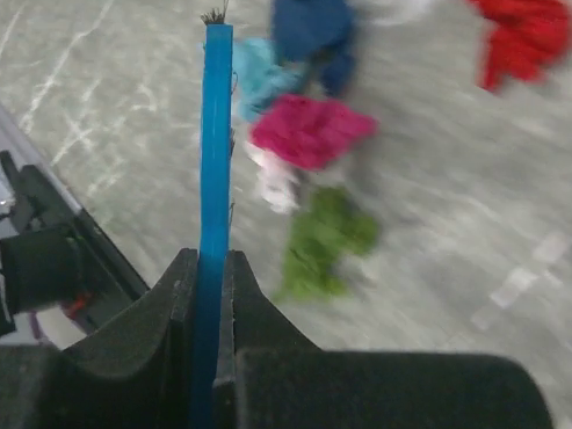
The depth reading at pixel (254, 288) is 10.9 cm.
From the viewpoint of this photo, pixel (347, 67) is 25.8 cm away.
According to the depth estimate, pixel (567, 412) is 23.6 cm from the camera.
